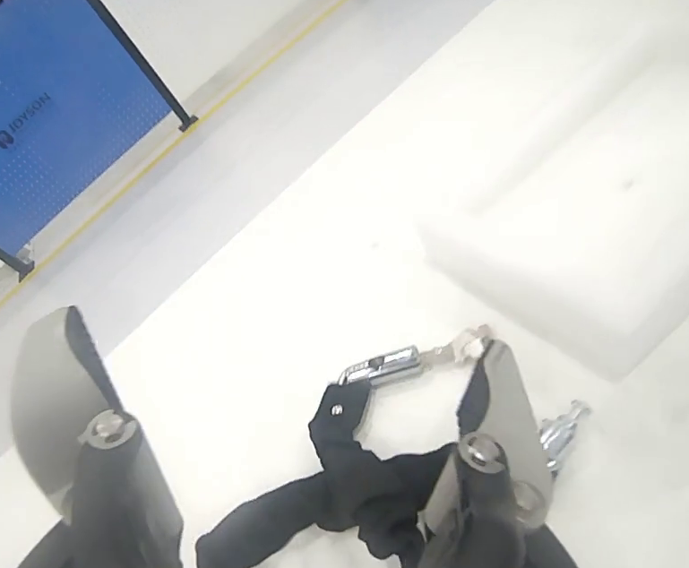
Along the camera's viewing axis, pixel <22, 293> is 2.48 m out.
The estimated depth of pixel <419, 254> from the camera is 0.36 m.
From where the picture was taken, pixel <185, 253> is about 1.85 m away.
Seen from the camera, pixel <218, 200> lies at a depth of 2.03 m.
Seen from the camera, pixel <183, 439> lies at a depth of 0.34 m.
Comparing pixel <289, 561> and pixel <142, 376>, the smaller distance from the camera belongs to pixel <289, 561>.
